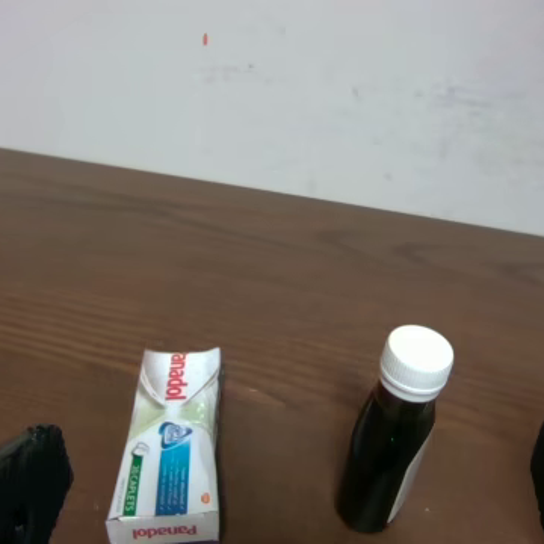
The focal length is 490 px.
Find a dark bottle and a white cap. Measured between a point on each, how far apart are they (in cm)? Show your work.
Dark bottle: pixel (395, 423), depth ≈ 22.0 cm
White cap: pixel (417, 352), depth ≈ 21.3 cm
Difference across the image ≈ 3.4 cm
Depth difference = 22.0 − 21.3 = 0.7 cm
Total distance = √(difference across the image² + depth difference²) = √(3.4² + 0.7²) = 3.5 cm
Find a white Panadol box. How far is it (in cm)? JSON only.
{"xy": [162, 513], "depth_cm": 22.4}
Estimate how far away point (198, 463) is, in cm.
24.6
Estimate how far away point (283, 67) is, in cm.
56.9
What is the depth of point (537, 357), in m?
0.404
